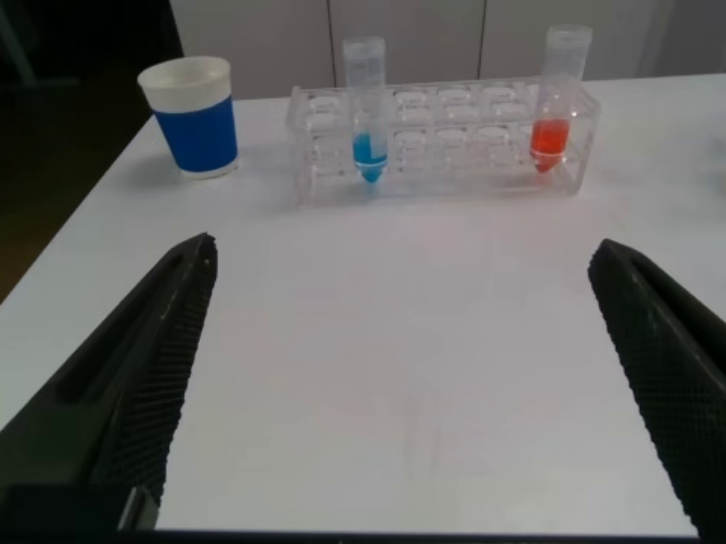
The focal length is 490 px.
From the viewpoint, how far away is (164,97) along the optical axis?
0.40m

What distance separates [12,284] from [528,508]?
1.78 metres

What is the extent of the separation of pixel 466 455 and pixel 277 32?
47.23 inches

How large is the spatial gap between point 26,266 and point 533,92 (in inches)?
68.90

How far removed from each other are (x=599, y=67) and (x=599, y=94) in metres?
0.68

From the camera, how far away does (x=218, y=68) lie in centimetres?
43.7

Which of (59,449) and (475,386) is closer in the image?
(59,449)

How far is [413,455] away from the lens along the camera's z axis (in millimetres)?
243

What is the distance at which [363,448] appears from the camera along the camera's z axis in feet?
0.81

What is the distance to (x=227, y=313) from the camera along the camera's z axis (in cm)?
32.5

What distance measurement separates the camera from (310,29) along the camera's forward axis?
4.083ft

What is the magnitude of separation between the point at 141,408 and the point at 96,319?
28.5 centimetres

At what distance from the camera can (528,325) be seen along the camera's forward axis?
30.3cm

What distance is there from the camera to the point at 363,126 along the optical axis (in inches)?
15.13

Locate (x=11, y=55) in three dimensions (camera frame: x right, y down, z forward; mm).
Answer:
(-2046, -1263, 2792)

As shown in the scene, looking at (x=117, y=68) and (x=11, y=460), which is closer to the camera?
(x=11, y=460)

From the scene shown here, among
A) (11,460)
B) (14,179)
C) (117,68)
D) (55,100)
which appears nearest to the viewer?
(11,460)

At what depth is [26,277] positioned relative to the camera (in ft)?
1.19

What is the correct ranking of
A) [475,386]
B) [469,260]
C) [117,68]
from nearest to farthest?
[475,386]
[469,260]
[117,68]

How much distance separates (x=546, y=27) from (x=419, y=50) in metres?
0.32

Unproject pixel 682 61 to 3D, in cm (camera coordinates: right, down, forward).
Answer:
(79.5, -52.4, 121.0)

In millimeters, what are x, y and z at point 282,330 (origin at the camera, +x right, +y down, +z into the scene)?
(-51, 37, 312)

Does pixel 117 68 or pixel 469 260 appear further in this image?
pixel 117 68
